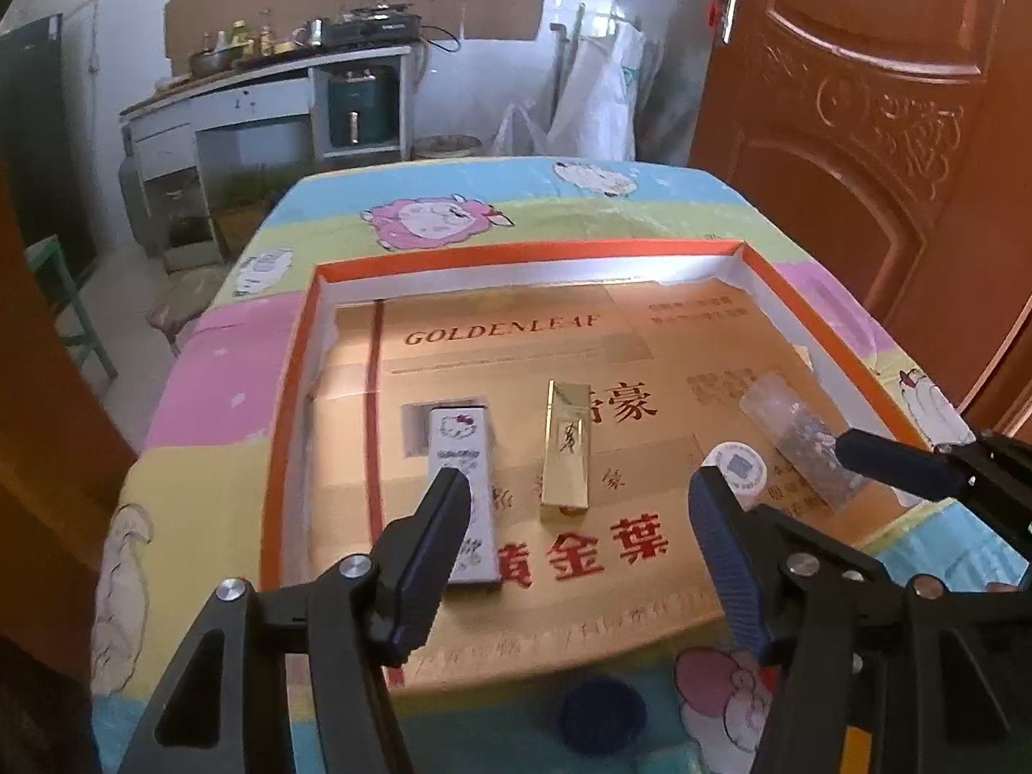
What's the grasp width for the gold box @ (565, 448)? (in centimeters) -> 1.8 centimeters.
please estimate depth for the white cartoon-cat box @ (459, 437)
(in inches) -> 7.1 inches.
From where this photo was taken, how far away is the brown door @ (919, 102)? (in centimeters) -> 41.9 centimeters.
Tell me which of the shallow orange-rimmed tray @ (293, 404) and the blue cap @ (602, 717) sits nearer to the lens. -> The blue cap.
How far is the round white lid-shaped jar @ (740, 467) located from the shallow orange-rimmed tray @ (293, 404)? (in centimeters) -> 20.2 centimeters.
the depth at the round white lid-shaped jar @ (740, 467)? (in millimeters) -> 188 millimeters.
